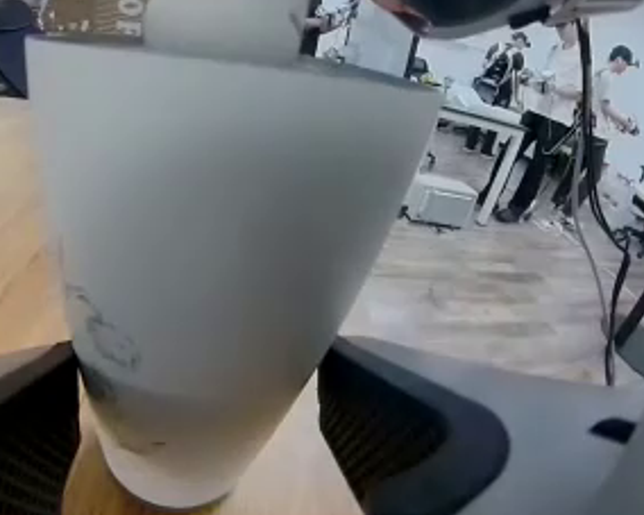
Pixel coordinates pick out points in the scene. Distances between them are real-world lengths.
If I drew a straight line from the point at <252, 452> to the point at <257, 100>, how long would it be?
0.119 m.
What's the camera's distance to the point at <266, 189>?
0.039 m.
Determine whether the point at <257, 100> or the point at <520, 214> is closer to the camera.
The point at <257, 100>.
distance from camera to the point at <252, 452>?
0.115 m.
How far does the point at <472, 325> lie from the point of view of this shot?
1.671 m.
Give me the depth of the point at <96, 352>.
0.057 m.
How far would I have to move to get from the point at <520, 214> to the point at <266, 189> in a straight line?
3.478 m.
